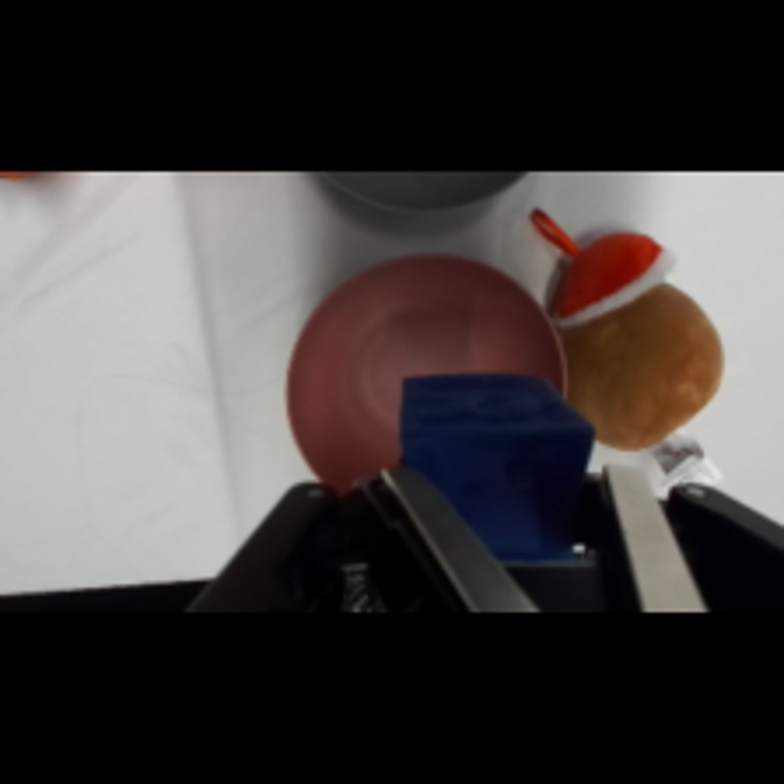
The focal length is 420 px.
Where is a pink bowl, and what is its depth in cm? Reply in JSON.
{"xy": [393, 323], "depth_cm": 29.4}
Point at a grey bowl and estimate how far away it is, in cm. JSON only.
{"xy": [411, 190], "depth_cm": 26.2}
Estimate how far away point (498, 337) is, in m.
0.287
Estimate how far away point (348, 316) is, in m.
0.271
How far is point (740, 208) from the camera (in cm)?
29.2
